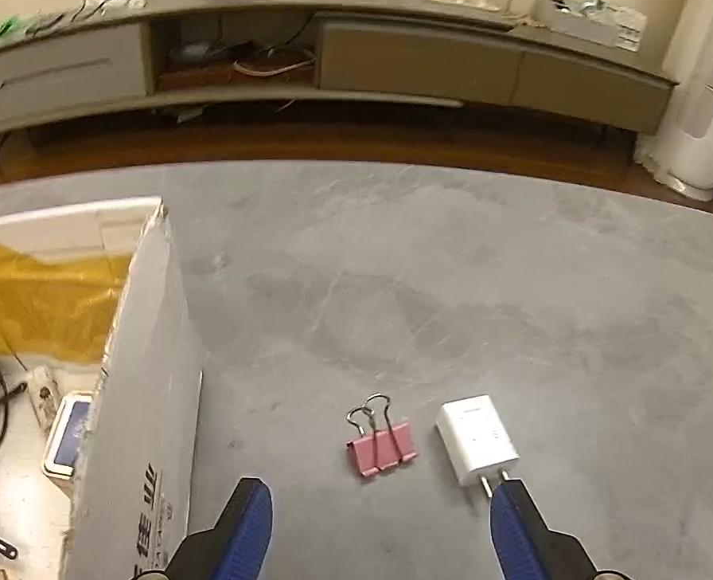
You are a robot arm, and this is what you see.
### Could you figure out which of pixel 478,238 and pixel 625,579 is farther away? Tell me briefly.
Pixel 478,238, it's more distant.

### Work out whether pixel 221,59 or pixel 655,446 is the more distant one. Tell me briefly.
The farther one is pixel 221,59.

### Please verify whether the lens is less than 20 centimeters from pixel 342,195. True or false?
false

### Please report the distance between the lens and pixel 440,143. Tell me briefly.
It's roughly 149.0 centimeters from the lens.

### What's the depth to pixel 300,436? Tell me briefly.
I'd estimate 25.8 centimeters.

